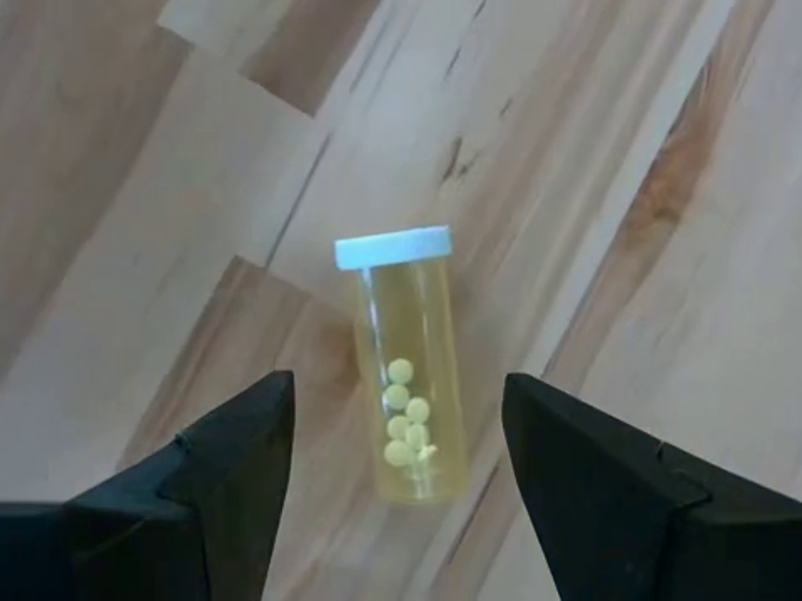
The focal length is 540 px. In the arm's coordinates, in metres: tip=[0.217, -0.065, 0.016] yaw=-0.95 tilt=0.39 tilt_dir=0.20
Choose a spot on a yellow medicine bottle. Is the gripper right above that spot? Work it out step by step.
Yellow medicine bottle: at (410, 376)
Where the gripper would land: (381, 380)
Error right in the picture: about 0.007 m
Error up in the picture: about 0.001 m
Picture right, in the arm's axes = (cos(yaw), sin(yaw)) = (cos(-0.95), sin(-0.95)) = (0.582, -0.813)
Picture up, in the arm's axes = (-sin(yaw), cos(yaw)) = (0.813, 0.582)
Move = error right * picture right + error up * picture up = 0.007 * (0.582, -0.813) + 0.001 * (0.813, 0.582) = (0.005, -0.005) m
Goal = tip + move = (0.217, -0.065) + (0.005, -0.005) = (0.222, -0.070) m
Distance to move = sqrt(0.005^2 + (-0.005)^2) = 0.007 m
Lined up (within 0.02 m)? 0.007 < 0.02, so yes
